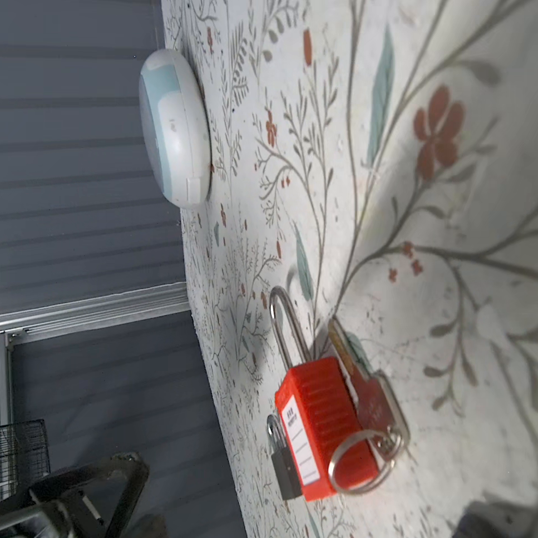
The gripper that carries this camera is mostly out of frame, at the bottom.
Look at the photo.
The lateral move that lines the hand up with the red padlock is 0.4 centimeters to the right.
Along the gripper's pointing direction, the red padlock lies ahead of the fingertips by 4.8 centimeters.
